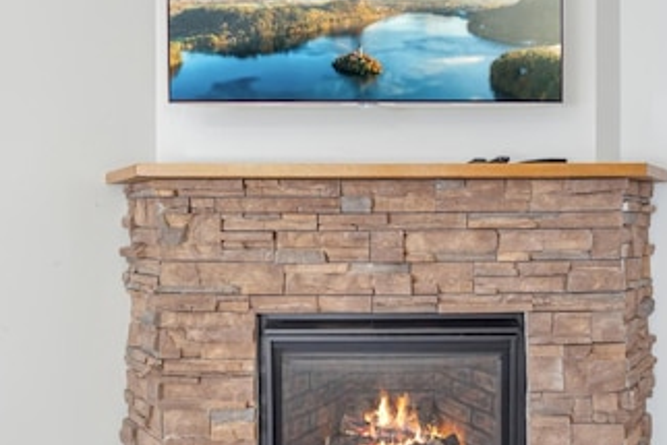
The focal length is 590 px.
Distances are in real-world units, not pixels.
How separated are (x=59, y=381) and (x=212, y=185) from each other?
2.72 ft

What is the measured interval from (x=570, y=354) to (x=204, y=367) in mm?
1152

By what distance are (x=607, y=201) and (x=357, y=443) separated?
1.14 metres

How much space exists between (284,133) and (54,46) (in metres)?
0.77

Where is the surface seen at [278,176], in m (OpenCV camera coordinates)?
(-0.16, -0.14, 1.80)

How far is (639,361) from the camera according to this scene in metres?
1.83

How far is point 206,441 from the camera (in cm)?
187

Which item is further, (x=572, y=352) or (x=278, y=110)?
(x=278, y=110)

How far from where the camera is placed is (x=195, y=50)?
198 centimetres

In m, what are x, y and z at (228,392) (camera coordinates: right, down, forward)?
(-0.32, 0.53, 1.87)

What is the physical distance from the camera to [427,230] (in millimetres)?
1812

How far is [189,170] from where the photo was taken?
1.81 meters

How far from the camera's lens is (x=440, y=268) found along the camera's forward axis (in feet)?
5.94

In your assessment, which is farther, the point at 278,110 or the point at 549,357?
the point at 278,110

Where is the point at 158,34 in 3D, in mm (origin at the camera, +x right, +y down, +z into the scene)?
(-618, -678, 2210)

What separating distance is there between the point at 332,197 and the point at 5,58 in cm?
109

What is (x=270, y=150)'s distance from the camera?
6.85 feet

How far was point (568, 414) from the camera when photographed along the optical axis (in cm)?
176

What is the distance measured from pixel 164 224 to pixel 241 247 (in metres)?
0.25

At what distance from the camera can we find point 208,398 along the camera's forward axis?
1.88 metres
